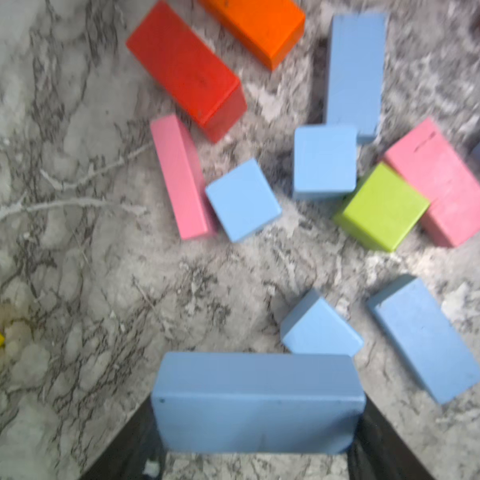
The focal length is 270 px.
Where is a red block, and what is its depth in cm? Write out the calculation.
Location: (171, 52)
Edge pixels: (167, 90), (210, 51)
Apparent size = √((210 - 167)² + (90 - 51)²) = 58 px
True size ≈ 2.8 cm
Depth = focal length · true size / apparent size = 270 · 2.8 / 58 = 13.0 cm
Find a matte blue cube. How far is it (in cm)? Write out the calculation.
Location: (406, 311)
Edge pixels: (402, 355), (449, 322)
Apparent size = √((449 - 402)² + (355 - 322)²) = 57 px
True size ≈ 2.8 cm
Depth = focal length · true size / apparent size = 270 · 2.8 / 57 = 13.3 cm
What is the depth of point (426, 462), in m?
0.16
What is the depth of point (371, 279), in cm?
15.6
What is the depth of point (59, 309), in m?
0.17
